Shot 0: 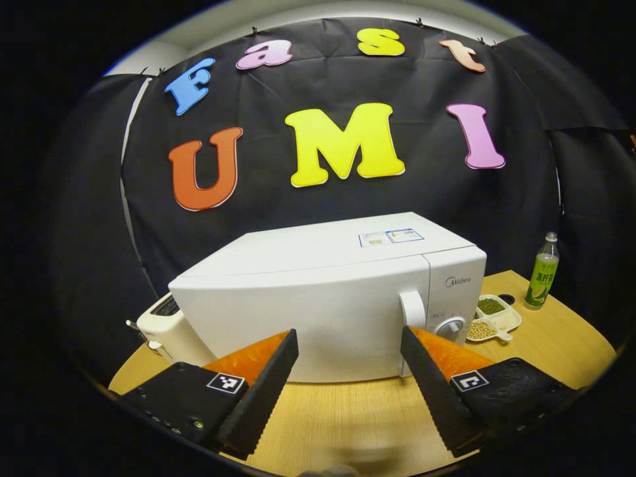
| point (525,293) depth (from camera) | 0.318 metres |
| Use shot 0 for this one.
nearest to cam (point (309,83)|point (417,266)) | Point (417,266) |
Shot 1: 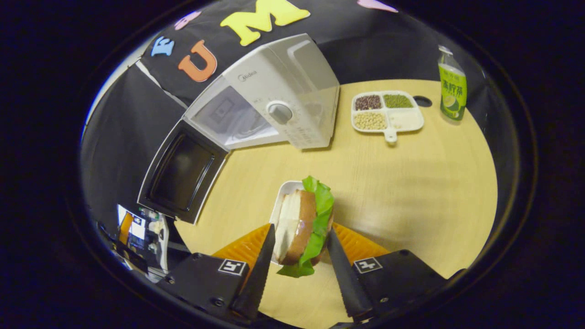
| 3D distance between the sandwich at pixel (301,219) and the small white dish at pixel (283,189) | 0.134 metres |
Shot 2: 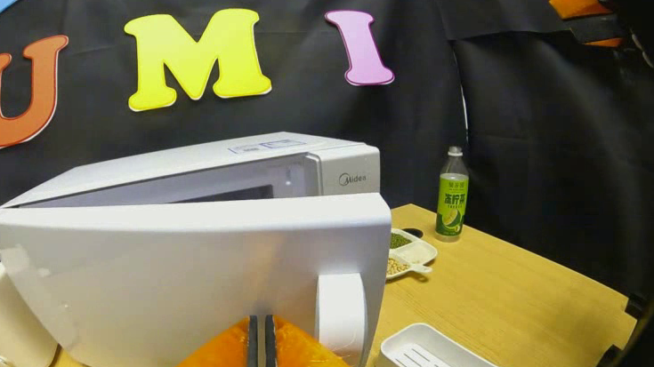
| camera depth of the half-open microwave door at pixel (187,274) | 0.120 metres |
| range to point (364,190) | 0.286 metres |
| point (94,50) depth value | 0.412 metres |
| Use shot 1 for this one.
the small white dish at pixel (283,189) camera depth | 0.244 metres |
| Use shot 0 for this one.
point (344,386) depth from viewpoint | 0.258 metres |
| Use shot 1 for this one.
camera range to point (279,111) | 0.206 metres |
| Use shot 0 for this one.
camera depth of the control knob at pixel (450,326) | 0.193 metres |
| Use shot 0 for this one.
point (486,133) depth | 0.451 metres |
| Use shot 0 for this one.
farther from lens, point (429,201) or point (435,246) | Point (429,201) |
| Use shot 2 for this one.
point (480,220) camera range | 0.937 metres |
